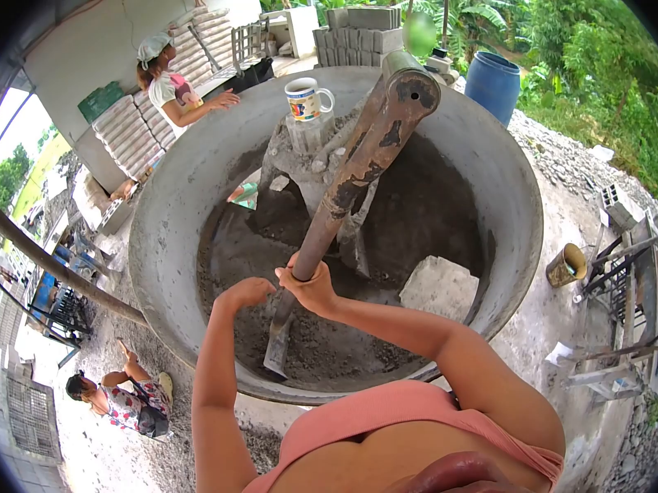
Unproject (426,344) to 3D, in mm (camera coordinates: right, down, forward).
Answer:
(161, 160, 372)

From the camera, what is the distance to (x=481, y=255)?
938mm

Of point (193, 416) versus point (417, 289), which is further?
point (417, 289)

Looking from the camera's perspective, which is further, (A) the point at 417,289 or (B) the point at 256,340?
(A) the point at 417,289

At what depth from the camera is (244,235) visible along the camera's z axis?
1.160 m

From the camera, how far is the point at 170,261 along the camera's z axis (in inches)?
33.89

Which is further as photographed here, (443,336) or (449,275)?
(449,275)

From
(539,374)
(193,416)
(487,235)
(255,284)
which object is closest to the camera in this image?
(193,416)

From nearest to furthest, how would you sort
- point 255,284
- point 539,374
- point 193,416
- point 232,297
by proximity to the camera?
point 193,416, point 232,297, point 255,284, point 539,374

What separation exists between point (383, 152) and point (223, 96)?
1105 millimetres

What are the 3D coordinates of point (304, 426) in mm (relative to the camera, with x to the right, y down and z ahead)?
(-35, 239, 272)

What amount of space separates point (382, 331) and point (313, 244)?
0.655 feet

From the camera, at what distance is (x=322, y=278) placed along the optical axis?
16.30 inches

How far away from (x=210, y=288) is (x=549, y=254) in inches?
90.31

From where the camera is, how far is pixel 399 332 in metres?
0.394

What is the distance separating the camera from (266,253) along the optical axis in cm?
106.9

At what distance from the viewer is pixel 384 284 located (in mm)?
943

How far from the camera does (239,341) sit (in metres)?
0.911

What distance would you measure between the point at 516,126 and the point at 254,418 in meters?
3.817

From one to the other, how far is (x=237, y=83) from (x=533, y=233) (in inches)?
91.32

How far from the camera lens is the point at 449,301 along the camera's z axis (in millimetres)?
1389

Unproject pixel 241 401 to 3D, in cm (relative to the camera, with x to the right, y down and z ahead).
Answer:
(-53.9, 92.7, 125.3)

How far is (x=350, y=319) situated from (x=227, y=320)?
0.224 meters
